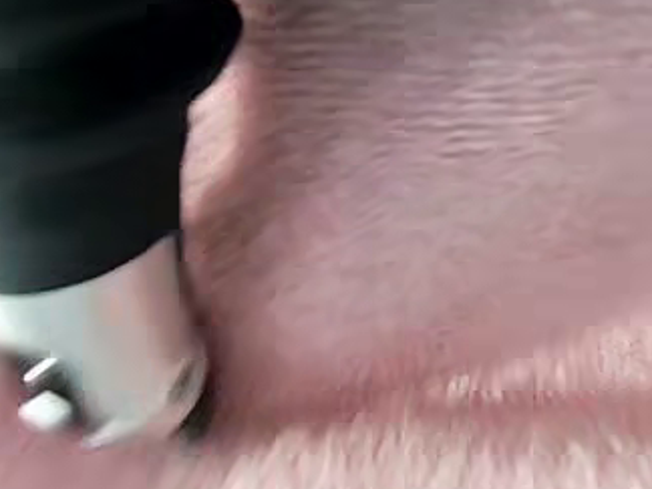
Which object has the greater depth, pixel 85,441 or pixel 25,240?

Pixel 85,441

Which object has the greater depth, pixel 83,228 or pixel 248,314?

Pixel 248,314

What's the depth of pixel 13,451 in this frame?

0.101 m

